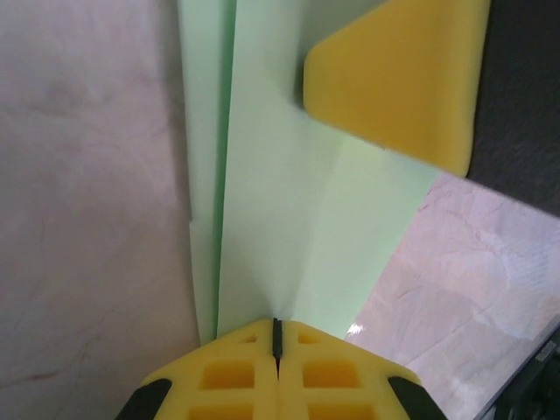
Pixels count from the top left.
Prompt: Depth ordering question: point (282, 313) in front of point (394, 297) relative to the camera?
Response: yes

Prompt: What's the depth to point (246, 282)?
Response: approx. 8.5 cm

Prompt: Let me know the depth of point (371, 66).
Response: approx. 6.2 cm

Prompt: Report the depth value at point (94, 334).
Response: approx. 6.6 cm

